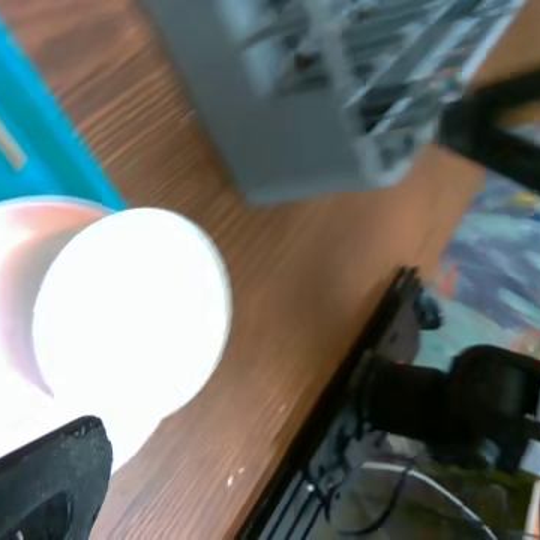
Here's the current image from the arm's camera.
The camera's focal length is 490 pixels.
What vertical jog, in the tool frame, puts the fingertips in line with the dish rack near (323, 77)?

It's 5.2 cm up in the gripper's frame.

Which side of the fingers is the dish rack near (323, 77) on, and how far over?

Probably 1.0 cm to the left.

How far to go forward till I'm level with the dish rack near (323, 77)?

Around 19.6 cm forward.

